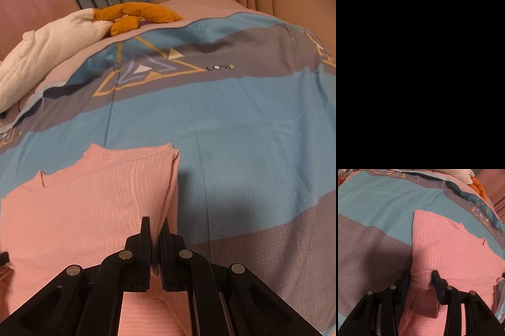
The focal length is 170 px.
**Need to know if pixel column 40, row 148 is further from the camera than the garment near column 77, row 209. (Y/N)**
Y

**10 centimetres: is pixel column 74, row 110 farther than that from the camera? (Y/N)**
Y

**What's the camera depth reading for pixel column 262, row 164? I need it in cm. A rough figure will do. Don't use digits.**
Seventeen centimetres

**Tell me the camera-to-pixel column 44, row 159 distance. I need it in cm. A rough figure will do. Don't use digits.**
Twenty-six centimetres

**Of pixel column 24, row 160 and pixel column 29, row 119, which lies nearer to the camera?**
Pixel column 24, row 160

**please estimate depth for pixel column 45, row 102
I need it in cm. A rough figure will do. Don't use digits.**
Thirty-five centimetres

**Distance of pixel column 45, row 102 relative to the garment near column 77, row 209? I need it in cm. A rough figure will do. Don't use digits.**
Thirty-six centimetres

